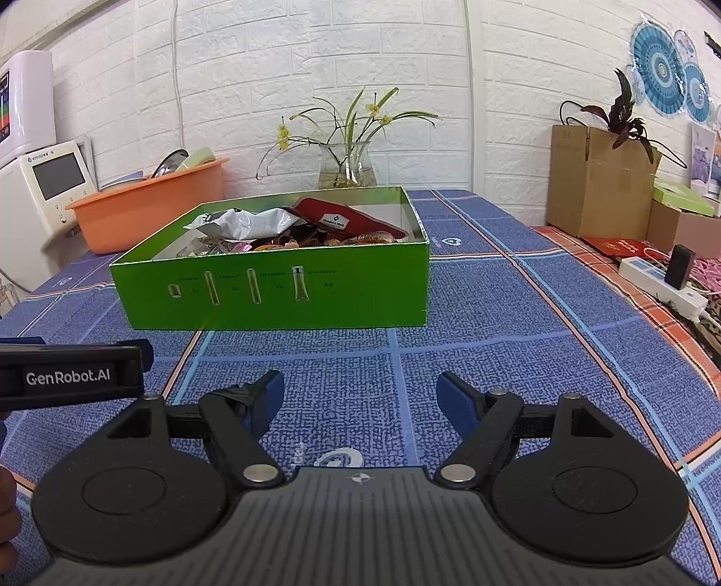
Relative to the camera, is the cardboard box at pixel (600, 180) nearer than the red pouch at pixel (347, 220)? No
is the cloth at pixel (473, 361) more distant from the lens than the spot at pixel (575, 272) No
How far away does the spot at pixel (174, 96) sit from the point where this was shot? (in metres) 0.58 metres
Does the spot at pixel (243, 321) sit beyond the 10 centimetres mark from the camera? Yes
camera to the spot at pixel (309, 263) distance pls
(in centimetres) 23 centimetres
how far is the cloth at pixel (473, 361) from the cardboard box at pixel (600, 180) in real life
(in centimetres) 62 centimetres
